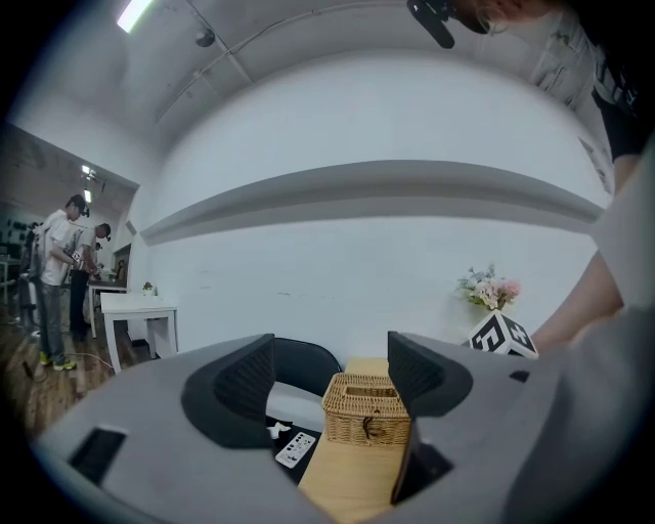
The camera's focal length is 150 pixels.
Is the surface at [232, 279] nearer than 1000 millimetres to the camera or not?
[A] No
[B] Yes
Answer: B
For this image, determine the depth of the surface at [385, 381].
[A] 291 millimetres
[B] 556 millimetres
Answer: A
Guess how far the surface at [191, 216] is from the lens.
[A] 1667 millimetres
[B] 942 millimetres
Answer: B
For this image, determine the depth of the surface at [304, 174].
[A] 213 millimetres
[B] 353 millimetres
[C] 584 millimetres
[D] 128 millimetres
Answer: C
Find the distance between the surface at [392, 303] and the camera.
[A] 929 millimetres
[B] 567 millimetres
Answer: B
